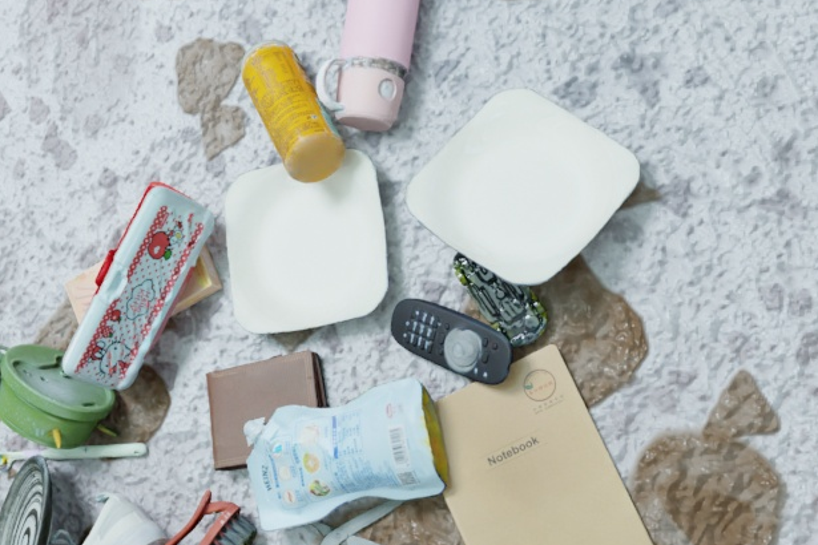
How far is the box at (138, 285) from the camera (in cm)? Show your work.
Edge pixels: (183, 193), (88, 382)
Real size ≈ 20.2 cm
Size in the image = √((183 - 88)² + (382 - 193)²) = 212 px
Focal length ≈ 1220 px
Distance = focal length × real size / size in the image = 1220 × 20.2 / 212 = 116.2 cm
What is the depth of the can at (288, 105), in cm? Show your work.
Edge pixels: (256, 47), (327, 178)
Real size ≈ 13.9 cm
Size in the image = √((327 - 256)² + (178 - 47)²) = 149 px
Distance = focal length × real size / size in the image = 1220 × 13.9 / 149 = 113.8 cm
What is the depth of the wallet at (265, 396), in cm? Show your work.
Edge pixels: (209, 404), (327, 404)
Real size ≈ 11.4 cm
Size in the image = 327 - 209 = 118 px
Distance = focal length × real size / size in the image = 1220 × 11.4 / 118 = 117.9 cm
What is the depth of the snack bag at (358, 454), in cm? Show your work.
Edge pixels: (248, 475), (441, 432)
Real size ≈ 17.9 cm
Size in the image = √((441 - 248)² + (475 - 432)²) = 198 px
Distance = focal length × real size / size in the image = 1220 × 17.9 / 198 = 110.3 cm
